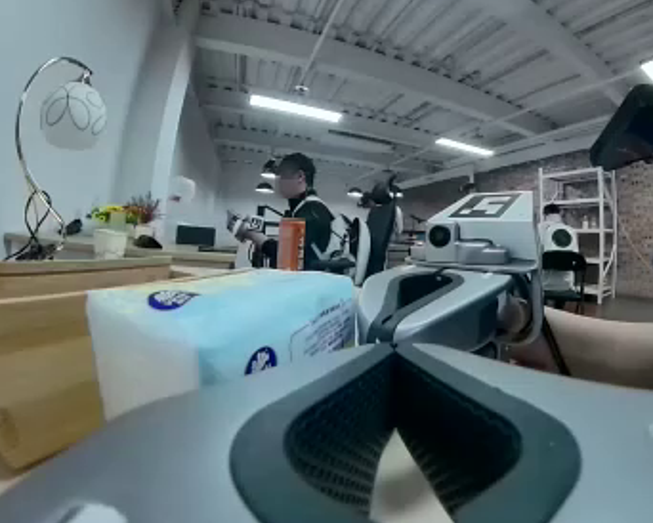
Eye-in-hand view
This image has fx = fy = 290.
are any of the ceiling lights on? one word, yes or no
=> Yes
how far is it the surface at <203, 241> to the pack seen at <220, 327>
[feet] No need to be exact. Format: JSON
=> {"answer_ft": 5}
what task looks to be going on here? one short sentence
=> Someone seems to be using hand-held grippers to handle a plastic-wrapped pack on a table.
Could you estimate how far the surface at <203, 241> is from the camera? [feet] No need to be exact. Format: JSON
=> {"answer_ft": 5}
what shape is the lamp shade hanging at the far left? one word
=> Round
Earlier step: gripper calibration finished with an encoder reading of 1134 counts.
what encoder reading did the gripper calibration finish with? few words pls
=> 1134 counts
